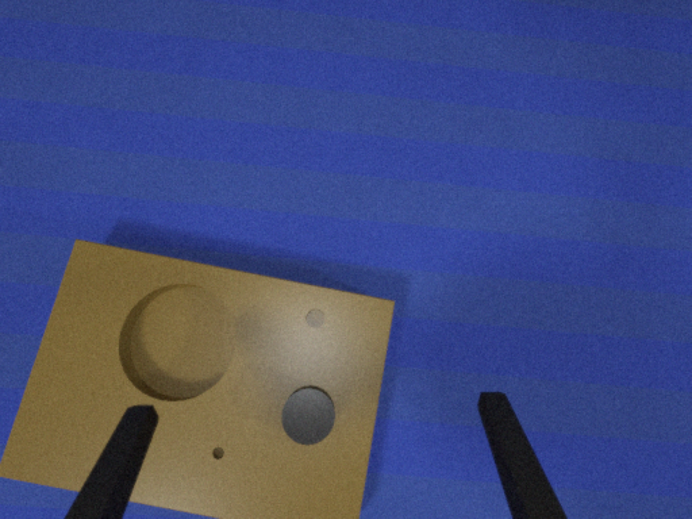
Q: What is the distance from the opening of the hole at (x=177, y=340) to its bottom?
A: About 0.010 m.
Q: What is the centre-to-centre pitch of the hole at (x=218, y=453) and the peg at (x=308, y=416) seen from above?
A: About 0.039 m.
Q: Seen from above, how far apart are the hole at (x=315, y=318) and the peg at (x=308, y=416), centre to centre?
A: About 0.037 m.
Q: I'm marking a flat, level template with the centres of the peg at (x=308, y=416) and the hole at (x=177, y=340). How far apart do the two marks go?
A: About 0.061 m.
